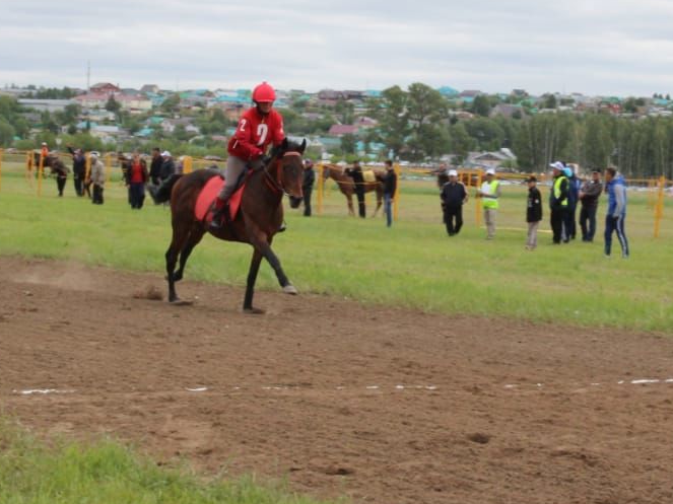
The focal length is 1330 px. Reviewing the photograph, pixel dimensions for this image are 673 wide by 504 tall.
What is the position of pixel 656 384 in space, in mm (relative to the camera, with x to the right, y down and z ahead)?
(2804, 1170, 11518)

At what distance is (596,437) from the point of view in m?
8.86

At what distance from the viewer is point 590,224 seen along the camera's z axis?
34240mm

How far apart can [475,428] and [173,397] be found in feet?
7.95

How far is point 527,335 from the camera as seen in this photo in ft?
49.9

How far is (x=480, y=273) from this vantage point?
2258 centimetres

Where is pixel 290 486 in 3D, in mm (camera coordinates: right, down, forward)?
(-252, 1312, 7519)

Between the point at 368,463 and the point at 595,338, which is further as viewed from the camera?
the point at 595,338

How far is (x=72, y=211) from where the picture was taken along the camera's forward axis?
3827 cm

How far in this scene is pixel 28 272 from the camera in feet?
69.8

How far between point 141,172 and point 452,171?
12059 mm

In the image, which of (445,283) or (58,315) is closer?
(58,315)

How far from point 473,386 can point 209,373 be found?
225 centimetres

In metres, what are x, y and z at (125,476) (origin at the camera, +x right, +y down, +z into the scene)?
(-1.18, 1.25, 7.58)

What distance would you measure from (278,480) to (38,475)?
52.0 inches

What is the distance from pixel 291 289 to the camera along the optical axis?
17.3 metres

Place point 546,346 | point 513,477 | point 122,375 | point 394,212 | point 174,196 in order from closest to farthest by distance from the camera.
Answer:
1. point 513,477
2. point 122,375
3. point 546,346
4. point 174,196
5. point 394,212

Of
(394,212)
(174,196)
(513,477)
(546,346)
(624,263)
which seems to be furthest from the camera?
(394,212)

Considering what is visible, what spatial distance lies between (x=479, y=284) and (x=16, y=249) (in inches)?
351

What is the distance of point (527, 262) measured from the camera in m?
25.4

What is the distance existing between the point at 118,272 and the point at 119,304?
472 cm

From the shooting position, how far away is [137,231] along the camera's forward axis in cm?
2985

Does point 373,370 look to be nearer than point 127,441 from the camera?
No
